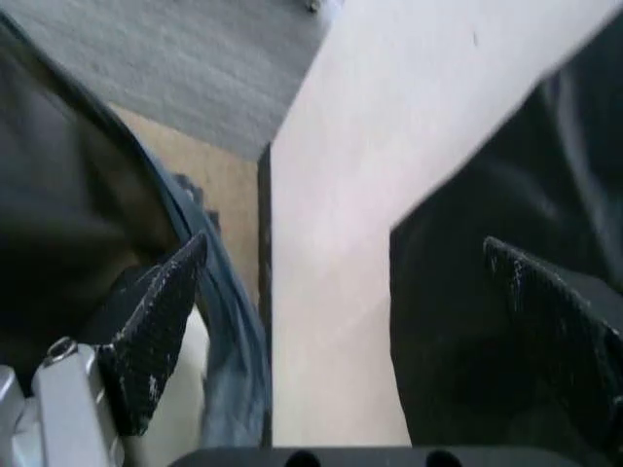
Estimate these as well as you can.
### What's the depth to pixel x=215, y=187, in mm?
684 millimeters.

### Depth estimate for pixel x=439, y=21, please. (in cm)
31.1 centimeters.

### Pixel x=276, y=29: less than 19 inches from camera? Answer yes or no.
No.

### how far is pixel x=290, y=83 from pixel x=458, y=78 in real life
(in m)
0.777 meters.

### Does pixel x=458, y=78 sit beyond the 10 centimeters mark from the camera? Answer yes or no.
Yes.

